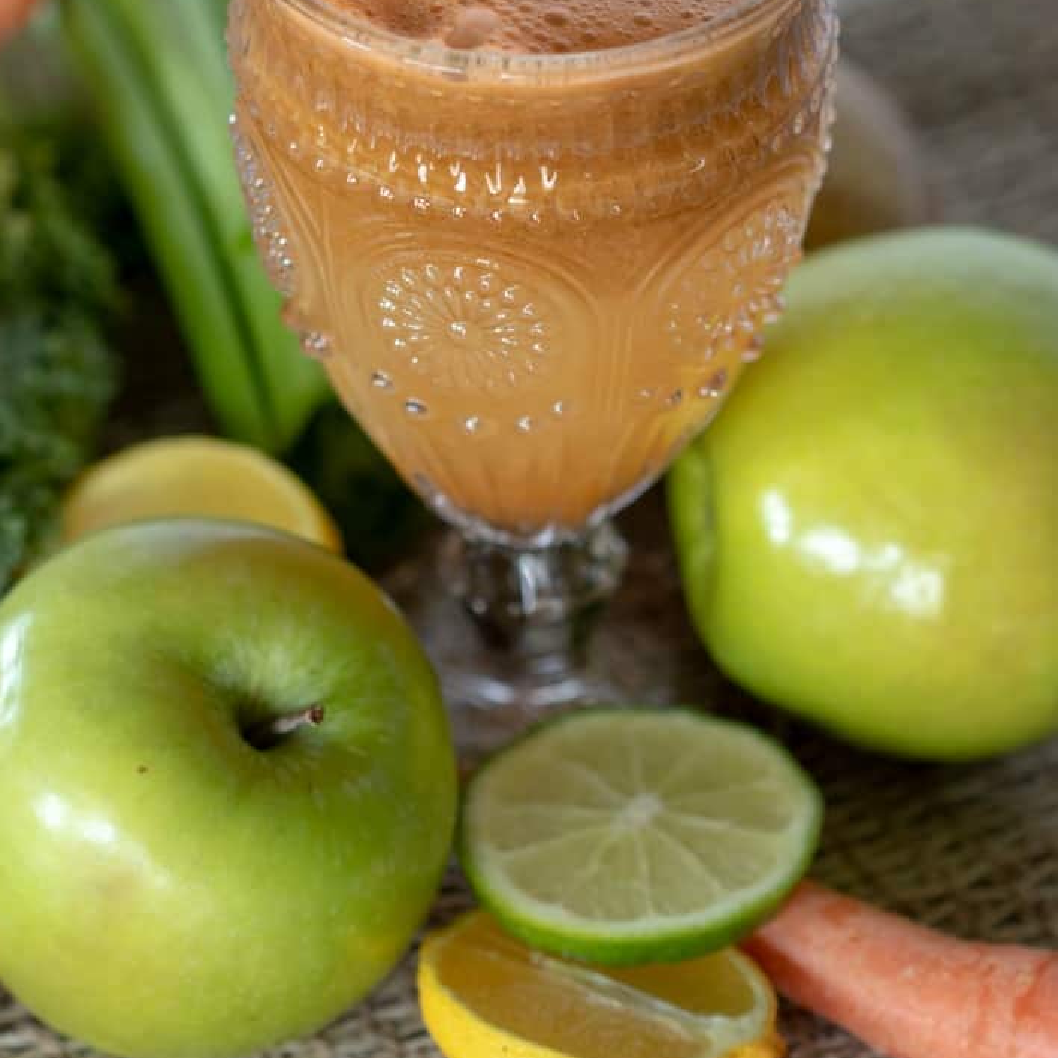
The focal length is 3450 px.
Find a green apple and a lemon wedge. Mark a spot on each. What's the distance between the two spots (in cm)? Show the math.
Green apple: pixel (193, 788), depth ≈ 47.4 cm
Lemon wedge: pixel (596, 1034), depth ≈ 49.0 cm
Difference in the image plane ≈ 6.7 cm
Depth difference = 49.0 − 47.4 = 1.6 cm
Straight-line distance = √(difference in the image plane² + depth difference²) = √(6.7² + 1.6²) = 6.9 cm
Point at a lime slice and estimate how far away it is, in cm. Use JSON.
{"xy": [637, 833], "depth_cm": 51.0}
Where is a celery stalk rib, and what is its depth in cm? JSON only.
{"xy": [144, 27], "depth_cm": 63.0}
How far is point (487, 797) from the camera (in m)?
0.518
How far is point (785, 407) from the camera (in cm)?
53.8
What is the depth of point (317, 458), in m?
0.597
